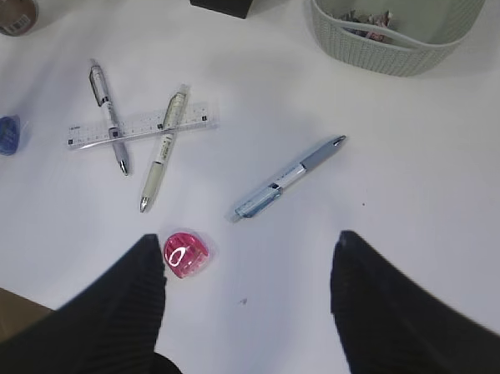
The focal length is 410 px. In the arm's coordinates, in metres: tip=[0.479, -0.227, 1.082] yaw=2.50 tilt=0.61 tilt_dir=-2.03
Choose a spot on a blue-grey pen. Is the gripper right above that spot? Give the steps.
Blue-grey pen: pixel (274, 191)
Where the gripper would land: (276, 234)
Gap right in the picture ~ -0.001 m
Gap up in the picture ~ 0.043 m
Picture right, in the arm's axes = (cos(yaw), sin(yaw)) = (cos(2.50), sin(2.50)) = (-0.801, 0.598)
Picture up, in the arm's axes = (-sin(yaw), cos(yaw)) = (-0.598, -0.801)
Move = gap right * picture right + gap up * picture up = -0.001 * (-0.801, 0.598) + 0.043 * (-0.598, -0.801) = (-0.025, -0.035) m
Target = tip + move = (0.479, -0.227) + (-0.025, -0.035) = (0.454, -0.262) m
Distance to move = sqrt((-0.025)**2 + (-0.035)**2) = 0.043 m
Lined up (within 0.02 m)? 0.043 >= 0.02, so no
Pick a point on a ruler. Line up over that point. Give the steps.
Ruler: pixel (143, 124)
Where the gripper would land: (276, 234)
Gap right in the picture ~ -0.145 m
Gap up in the picture ~ 0.120 m
Picture right, in the arm's axes = (cos(yaw), sin(yaw)) = (cos(2.50), sin(2.50)) = (-0.801, 0.598)
Picture up, in the arm's axes = (-sin(yaw), cos(yaw)) = (-0.598, -0.801)
Move = gap right * picture right + gap up * picture up = -0.145 * (-0.801, 0.598) + 0.120 * (-0.598, -0.801) = (0.044, -0.183) m
Target = tip + move = (0.479, -0.227) + (0.044, -0.183) = (0.523, -0.410) m
Distance to move = sqrt(0.044**2 + (-0.183)**2) = 0.188 m
Lined up before the move (within 0.02 m)? 0.188 >= 0.02, so no
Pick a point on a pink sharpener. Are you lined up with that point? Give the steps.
Pink sharpener: pixel (186, 255)
Where the gripper would land: (276, 234)
Gap right in the picture ~ -0.087 m
Gap up in the picture ~ -0.020 m
Picture right, in the arm's axes = (cos(yaw), sin(yaw)) = (cos(2.50), sin(2.50)) = (-0.801, 0.598)
Picture up, in the arm's axes = (-sin(yaw), cos(yaw)) = (-0.598, -0.801)
Move = gap right * picture right + gap up * picture up = -0.087 * (-0.801, 0.598) + (-0.020) * (-0.598, -0.801) = (0.082, -0.036) m
Target = tip + move = (0.479, -0.227) + (0.082, -0.036) = (0.561, -0.263) m
Distance to move = sqrt(0.082**2 + (-0.036)**2) = 0.090 m
Lined up (within 0.02 m)? 0.090 >= 0.02, so no
